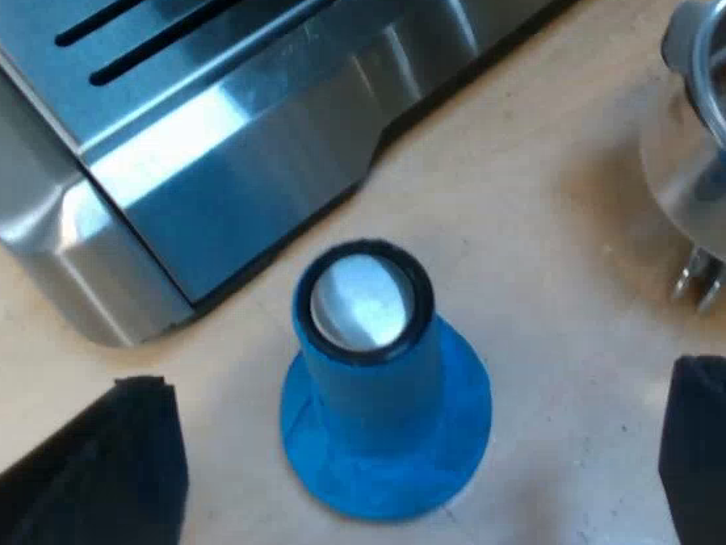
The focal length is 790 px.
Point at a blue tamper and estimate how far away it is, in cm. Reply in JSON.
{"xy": [385, 420], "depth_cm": 15.4}
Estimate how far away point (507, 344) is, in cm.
20.4
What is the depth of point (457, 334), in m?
0.20
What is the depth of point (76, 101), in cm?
17.5
